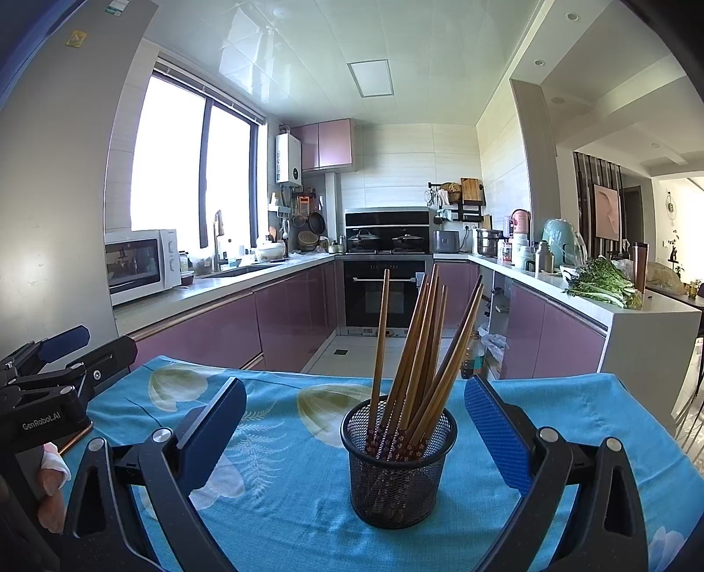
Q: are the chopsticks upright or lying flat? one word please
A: upright
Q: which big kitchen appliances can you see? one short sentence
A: there's a white microwave on the left and a black built-in oven at the back.
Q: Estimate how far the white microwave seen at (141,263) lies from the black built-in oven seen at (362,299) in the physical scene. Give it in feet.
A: Roughly 6.4 feet
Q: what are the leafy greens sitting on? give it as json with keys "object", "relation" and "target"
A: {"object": "leafy greens", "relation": "on", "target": "white counter"}
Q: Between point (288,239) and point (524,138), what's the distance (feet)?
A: Roughly 7.4 feet
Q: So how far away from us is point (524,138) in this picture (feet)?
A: Roughly 4.2 feet
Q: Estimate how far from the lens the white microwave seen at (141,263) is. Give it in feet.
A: Roughly 2.4 feet
